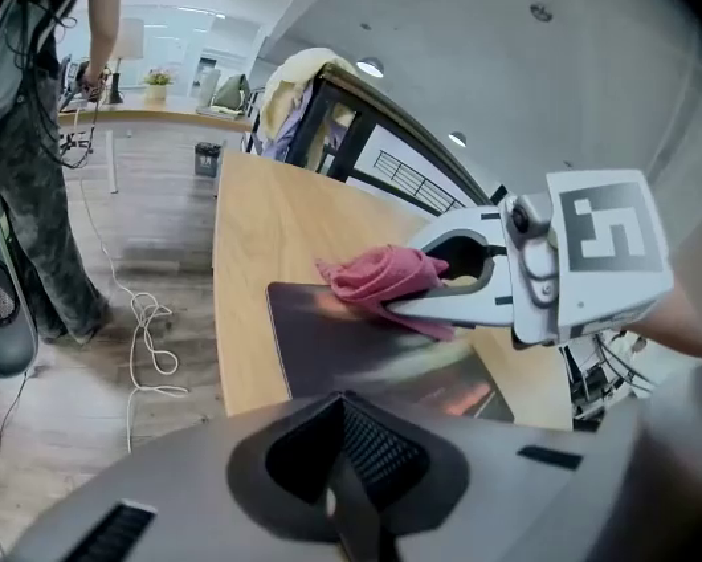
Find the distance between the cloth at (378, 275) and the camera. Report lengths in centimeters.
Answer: 13.9 centimeters
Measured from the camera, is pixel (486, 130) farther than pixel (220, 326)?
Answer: yes
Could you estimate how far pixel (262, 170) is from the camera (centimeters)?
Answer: 31.6 centimeters
